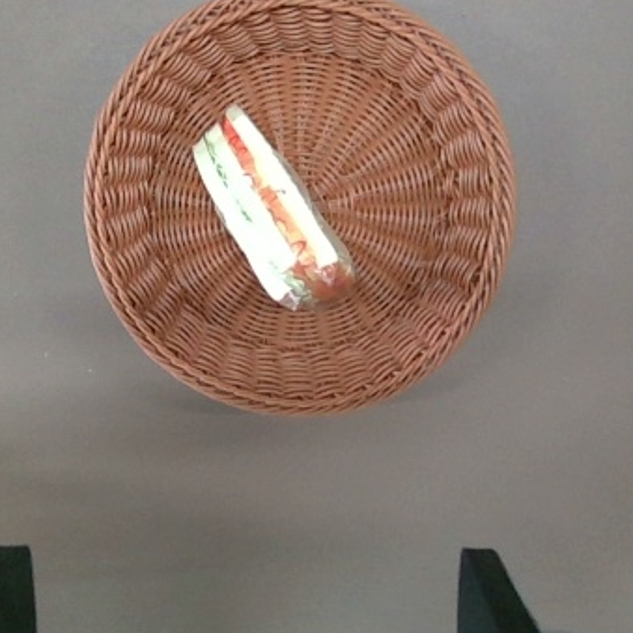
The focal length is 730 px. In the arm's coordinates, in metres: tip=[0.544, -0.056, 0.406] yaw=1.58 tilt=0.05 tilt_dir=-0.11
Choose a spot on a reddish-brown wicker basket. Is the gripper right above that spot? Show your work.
Reddish-brown wicker basket: pixel (378, 111)
Spot straight below the gripper: (289, 282)
Gap right in the picture: about 0.064 m
Gap up in the picture: about 0.125 m
Picture right, in the arm's axes = (cos(yaw), sin(yaw)) = (cos(1.58), sin(1.58)) = (-0.009, 1.000)
Picture up, in the arm's axes = (-sin(yaw), cos(yaw)) = (-1.000, -0.009)
Move = gap right * picture right + gap up * picture up = 0.064 * (-0.009, 1.000) + 0.125 * (-1.000, -0.009) = (-0.126, 0.063) m
New position = tip + move = (0.544, -0.056) + (-0.126, 0.063) = (0.418, 0.007) m
Length of the move = sqrt((-0.126)^2 + 0.063^2) = 0.141 m
Lined up (within 0.02 m)? 0.141 >= 0.02, so no
